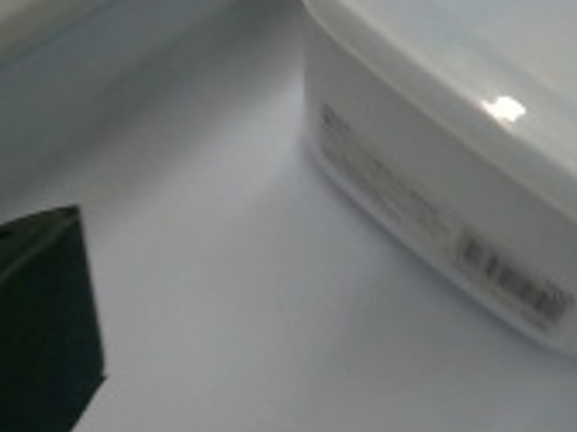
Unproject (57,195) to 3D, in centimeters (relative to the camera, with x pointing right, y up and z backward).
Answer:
(-5.5, 0.5, -18.8)

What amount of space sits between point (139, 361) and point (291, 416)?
3.5 centimetres

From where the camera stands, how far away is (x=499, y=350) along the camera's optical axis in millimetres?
168

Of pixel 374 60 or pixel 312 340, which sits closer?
pixel 374 60

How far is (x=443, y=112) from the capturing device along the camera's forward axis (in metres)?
0.130

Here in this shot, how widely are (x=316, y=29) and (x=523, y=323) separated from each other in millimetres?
77

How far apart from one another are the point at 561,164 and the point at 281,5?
12.8cm

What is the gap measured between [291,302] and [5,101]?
0.093 meters

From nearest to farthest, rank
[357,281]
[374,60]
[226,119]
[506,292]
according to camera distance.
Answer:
[374,60] < [506,292] < [357,281] < [226,119]

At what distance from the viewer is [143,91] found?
0.206m

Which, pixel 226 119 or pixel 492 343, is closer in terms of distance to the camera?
pixel 492 343

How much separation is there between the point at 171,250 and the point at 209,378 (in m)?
0.034

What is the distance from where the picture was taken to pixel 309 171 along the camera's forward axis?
0.194m

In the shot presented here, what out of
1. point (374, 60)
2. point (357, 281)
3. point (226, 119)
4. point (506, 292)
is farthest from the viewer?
point (226, 119)

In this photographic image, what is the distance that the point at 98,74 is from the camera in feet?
0.685

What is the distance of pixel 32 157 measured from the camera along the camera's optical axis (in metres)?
0.194

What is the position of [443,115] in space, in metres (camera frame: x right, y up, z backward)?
(0.027, 0.017, -0.130)

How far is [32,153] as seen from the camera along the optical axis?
0.638ft

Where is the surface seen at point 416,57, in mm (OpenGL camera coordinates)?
(22, 27, -130)

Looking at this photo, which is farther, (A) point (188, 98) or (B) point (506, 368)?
(A) point (188, 98)

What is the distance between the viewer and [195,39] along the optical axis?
0.217 metres

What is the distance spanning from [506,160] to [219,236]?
0.261 ft

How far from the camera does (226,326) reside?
6.70 inches
